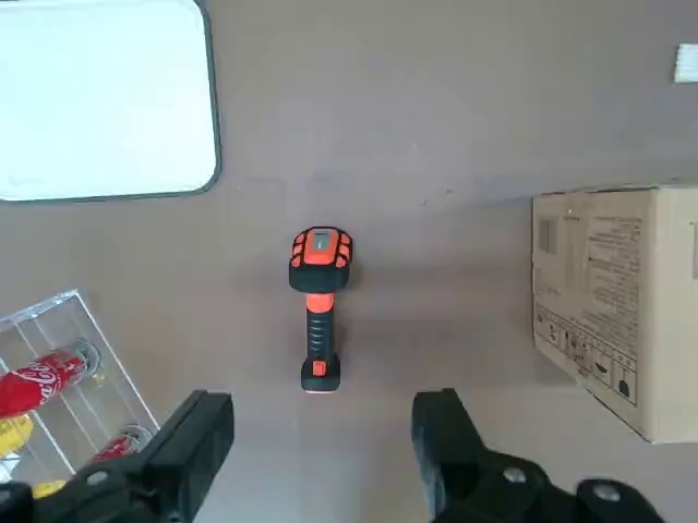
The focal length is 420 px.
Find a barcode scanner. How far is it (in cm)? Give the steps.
Location: (321, 258)
Edges: (307, 391), (323, 227)
Span in the image = √((323 − 307)² + (391 − 227)²) = 165 px
Physical span ≈ 20.0 cm
Distance = focal length × physical span ÷ span in the image = 420 × 20.0 ÷ 165 = 50.9 cm
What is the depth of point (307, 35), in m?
0.510
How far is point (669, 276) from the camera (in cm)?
30.7
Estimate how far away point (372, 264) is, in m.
0.547
